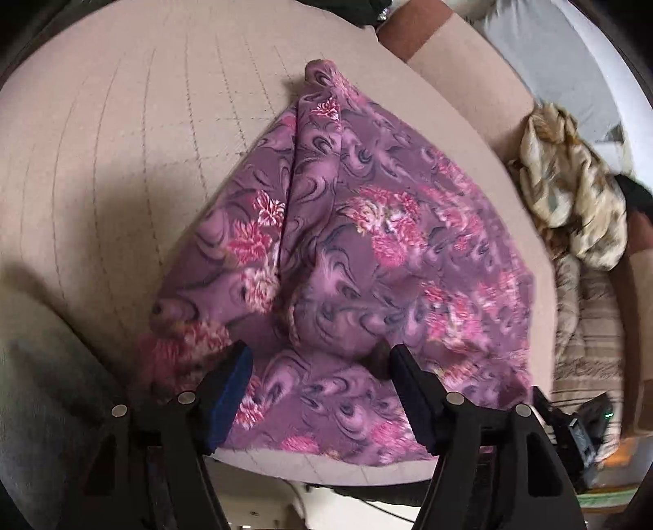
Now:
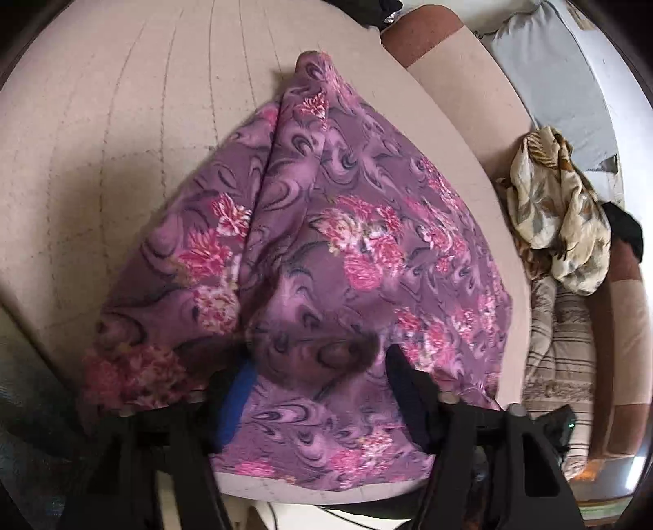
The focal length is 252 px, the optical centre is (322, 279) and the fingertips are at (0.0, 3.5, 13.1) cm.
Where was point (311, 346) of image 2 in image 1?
[354, 314]
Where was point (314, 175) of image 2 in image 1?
[336, 171]
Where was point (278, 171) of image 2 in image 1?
[304, 169]
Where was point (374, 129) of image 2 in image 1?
[383, 125]
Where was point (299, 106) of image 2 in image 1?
[314, 111]
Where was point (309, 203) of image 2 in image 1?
[334, 195]
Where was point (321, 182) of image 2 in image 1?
[343, 176]
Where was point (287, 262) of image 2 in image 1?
[322, 243]
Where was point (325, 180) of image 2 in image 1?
[347, 174]
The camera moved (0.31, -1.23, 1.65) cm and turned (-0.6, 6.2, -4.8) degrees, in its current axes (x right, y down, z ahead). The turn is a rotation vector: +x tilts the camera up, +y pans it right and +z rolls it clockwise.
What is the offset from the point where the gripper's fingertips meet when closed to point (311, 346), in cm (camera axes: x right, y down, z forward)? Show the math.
Same point in image 1: (354, 314)
Lens distortion: small
Corrected for the turn = (354, 314) rotated by (0.6, -6.2, 4.8) degrees = (324, 312)
Parallax in y = 312 - 346 = -34 px
Pixels from centre = 312 - 279 = 33 px
Depth = (focal length * move down - pixels from centre * move ahead) / parallax = (252 * (-1.23) - 33 * 1.65) / (-34) = (-309.96 - 54.45) / (-34) = -364.41 / (-34) = 10.7 cm
Right of the camera = (x - centre x) * depth / focal length = (311 - 322) * 10.7 / 252 = -0.5 cm
Down from the camera = (y - centre y) * depth / focal length = (346 - 279) * 10.7 / 252 = 2.8 cm
Offset = (right, down, depth) - fingertips = (-0.5, 2.8, 10.7) - (0.0, 3.5, 13.1) = (-0.5, -0.7, -2.4) cm
Between the fingers? maybe
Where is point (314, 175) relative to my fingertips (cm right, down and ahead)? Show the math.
Same point in image 1: (336, 171)
Lens distortion: small
Corrected for the turn = (336, 171) rotated by (0.6, -6.2, 4.8) degrees = (318, 169)
Parallax in y = 169 - 175 = -6 px, too small to triangulate
Depth: about 13.2 cm
Right of the camera: about -0.5 cm
Down from the camera: about -5.8 cm
Offset = (right, down, depth) - fingertips = (-0.5, -5.8, 13.2) - (0.0, 3.5, 13.1) = (-0.5, -9.3, 0.1) cm
Between the fingers? no
